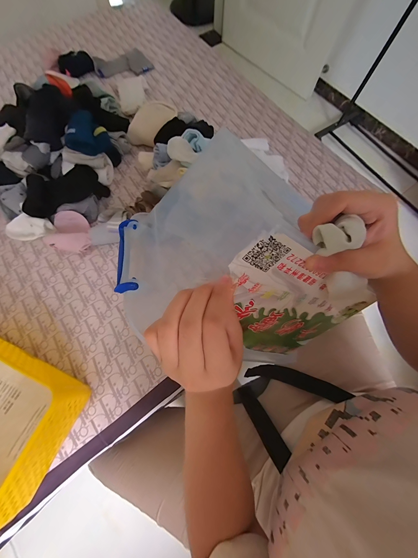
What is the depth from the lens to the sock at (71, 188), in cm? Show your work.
Edges: (22, 208), (110, 191)
Real size across the view ≈ 19.9 cm
Apparent size = sqrt((110 - 22)^2 + (208 - 191)^2) = 90 px
Focal length ≈ 230 px
Distance = focal length * real size / apparent size = 230 * 19.9 / 90 = 50.9 cm
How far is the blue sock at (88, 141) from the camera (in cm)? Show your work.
Edges: (64, 135), (121, 157)
Real size across the view ≈ 14.1 cm
Apparent size = sqrt((121 - 64)^2 + (157 - 135)^2) = 61 px
Distance = focal length * real size / apparent size = 230 * 14.1 / 61 = 53.2 cm
